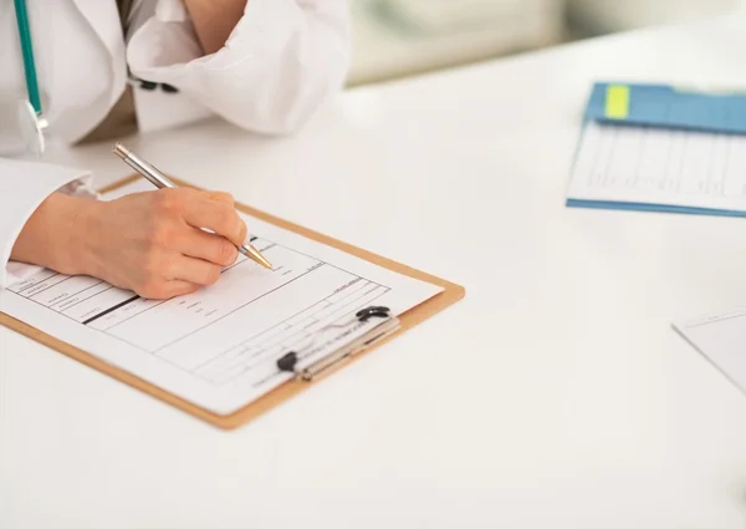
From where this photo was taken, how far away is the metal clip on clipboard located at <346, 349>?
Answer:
1.000 m.
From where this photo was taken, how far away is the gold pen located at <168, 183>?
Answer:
1.122 m.
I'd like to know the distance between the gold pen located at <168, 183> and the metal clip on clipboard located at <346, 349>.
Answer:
0.207 m.
